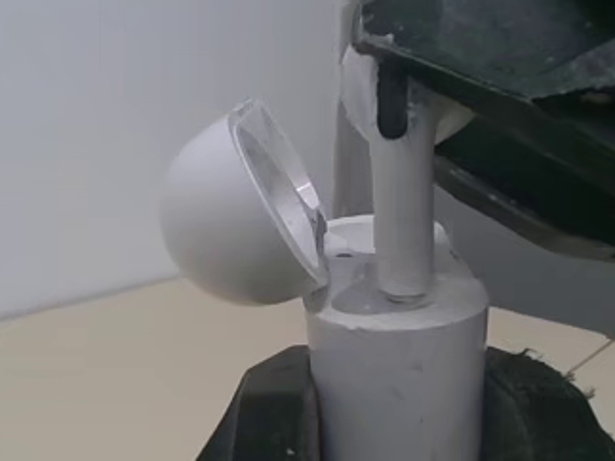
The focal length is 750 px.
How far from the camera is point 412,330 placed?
74 mm

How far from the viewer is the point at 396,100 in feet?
0.242

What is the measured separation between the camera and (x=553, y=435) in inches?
2.76

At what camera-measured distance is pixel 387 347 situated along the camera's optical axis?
0.245 ft

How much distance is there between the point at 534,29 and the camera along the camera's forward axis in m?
0.068

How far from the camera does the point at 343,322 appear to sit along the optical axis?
7.7cm

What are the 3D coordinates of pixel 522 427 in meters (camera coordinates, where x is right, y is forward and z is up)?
(0.021, 0.072, -0.020)

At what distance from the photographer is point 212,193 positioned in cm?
7.8

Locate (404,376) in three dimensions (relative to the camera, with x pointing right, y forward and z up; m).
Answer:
(0.010, 0.075, -0.015)

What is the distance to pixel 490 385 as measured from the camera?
0.082 metres

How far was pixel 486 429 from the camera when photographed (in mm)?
82

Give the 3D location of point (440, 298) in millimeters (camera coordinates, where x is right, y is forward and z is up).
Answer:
(14, 78, -7)

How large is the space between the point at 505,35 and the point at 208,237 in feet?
0.115
